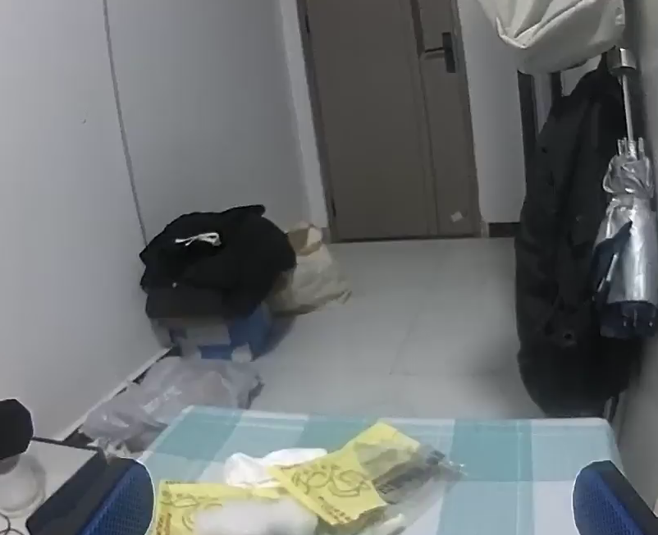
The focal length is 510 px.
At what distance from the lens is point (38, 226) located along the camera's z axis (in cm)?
110.6

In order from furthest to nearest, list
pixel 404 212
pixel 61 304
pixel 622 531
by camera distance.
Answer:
pixel 404 212
pixel 61 304
pixel 622 531

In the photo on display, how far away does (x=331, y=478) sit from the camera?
354mm

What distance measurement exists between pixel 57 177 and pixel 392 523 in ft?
3.931

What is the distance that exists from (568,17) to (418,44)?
81.48 inches

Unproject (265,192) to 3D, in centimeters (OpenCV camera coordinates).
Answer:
(-28.8, -34.0, 226.0)

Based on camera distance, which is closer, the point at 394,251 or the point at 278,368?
the point at 278,368

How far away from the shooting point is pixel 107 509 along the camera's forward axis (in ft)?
0.270

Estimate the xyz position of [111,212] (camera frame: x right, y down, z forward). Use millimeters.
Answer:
(-623, -165, 1355)

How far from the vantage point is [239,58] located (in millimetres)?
2051

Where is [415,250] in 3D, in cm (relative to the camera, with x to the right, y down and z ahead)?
(41.7, -8.3, 242.3)

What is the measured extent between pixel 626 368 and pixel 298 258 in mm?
1352

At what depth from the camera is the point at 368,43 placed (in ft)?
7.912

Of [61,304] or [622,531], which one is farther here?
[61,304]

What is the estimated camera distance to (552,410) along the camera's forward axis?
0.637 metres

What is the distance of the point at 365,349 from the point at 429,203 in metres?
1.282

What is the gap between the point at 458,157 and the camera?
2442mm

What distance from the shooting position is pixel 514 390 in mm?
1158

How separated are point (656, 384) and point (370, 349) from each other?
3.529 ft

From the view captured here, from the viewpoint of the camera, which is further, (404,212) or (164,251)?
(404,212)

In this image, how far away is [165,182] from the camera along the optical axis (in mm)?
1589

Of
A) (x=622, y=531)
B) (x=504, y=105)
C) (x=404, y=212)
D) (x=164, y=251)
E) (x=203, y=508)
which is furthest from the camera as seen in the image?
(x=404, y=212)

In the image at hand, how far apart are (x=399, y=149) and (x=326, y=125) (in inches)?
16.26
